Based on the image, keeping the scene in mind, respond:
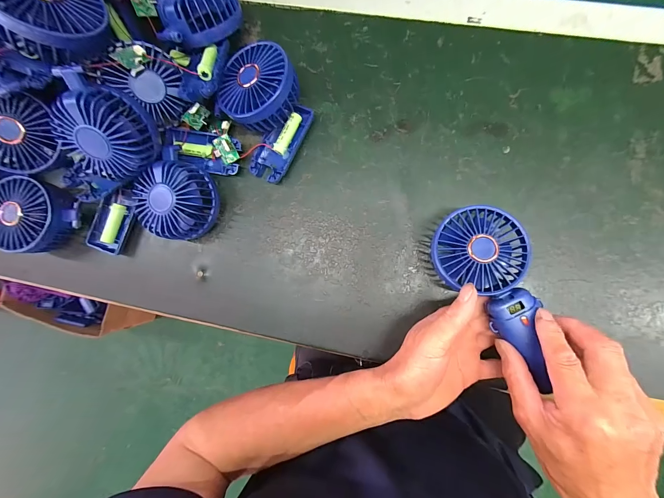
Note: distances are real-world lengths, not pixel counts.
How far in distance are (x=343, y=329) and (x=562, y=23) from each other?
1.379ft

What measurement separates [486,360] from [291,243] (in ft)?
0.79

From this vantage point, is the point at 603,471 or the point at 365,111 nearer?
the point at 603,471

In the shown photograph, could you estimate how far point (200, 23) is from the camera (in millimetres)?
311

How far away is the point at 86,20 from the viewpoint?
0.27m

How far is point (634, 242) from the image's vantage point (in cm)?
30.6

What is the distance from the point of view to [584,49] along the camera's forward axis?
0.32m

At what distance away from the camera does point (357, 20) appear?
0.35 meters

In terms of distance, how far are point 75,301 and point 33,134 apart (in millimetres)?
791

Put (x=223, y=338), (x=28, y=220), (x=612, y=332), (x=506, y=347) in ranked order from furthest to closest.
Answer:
1. (x=223, y=338)
2. (x=28, y=220)
3. (x=612, y=332)
4. (x=506, y=347)

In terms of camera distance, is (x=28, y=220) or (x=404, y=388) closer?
(x=404, y=388)

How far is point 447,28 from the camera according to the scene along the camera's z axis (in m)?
0.34

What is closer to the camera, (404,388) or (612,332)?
(404,388)

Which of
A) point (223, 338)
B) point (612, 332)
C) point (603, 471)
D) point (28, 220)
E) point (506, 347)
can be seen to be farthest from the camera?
point (223, 338)

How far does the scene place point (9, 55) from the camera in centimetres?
25.9

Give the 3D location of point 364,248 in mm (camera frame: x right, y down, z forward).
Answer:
(37, -1, 335)

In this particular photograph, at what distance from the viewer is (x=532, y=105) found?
0.33 m

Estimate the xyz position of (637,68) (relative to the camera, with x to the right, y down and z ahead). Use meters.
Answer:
(0.331, -0.196, 0.316)

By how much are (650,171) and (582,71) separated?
0.13 metres

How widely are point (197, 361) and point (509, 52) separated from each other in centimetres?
115.9

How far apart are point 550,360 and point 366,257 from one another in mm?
186

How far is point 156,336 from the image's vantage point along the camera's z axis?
1084 mm

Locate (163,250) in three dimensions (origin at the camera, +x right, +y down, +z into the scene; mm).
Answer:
(-206, 2, 357)
